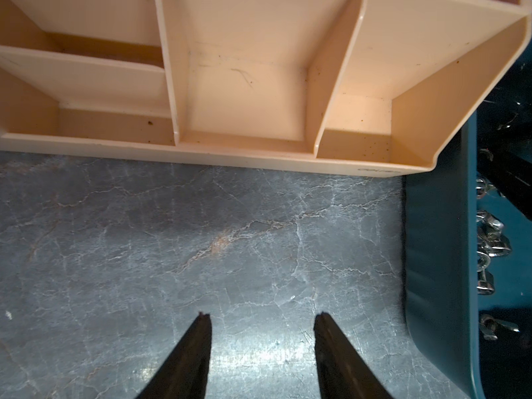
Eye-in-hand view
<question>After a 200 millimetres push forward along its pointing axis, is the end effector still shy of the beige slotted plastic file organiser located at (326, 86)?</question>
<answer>no</answer>
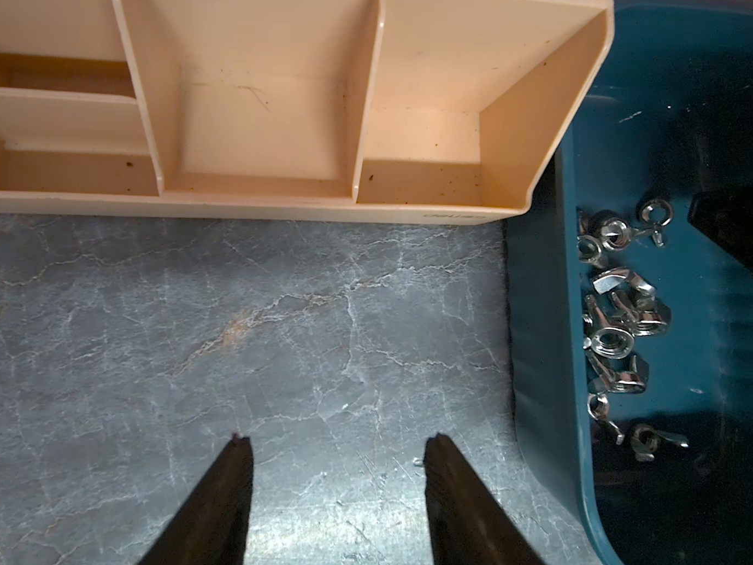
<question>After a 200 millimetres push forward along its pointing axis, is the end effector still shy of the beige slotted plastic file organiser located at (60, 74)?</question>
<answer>no</answer>
